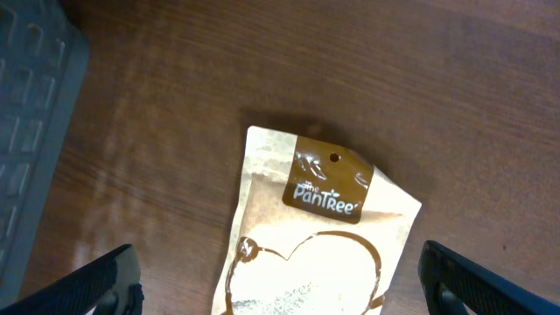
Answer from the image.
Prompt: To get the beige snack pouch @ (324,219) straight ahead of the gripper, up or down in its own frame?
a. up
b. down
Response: b

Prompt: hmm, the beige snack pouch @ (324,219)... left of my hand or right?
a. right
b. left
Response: a

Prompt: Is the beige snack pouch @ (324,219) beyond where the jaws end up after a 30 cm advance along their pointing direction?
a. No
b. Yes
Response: a

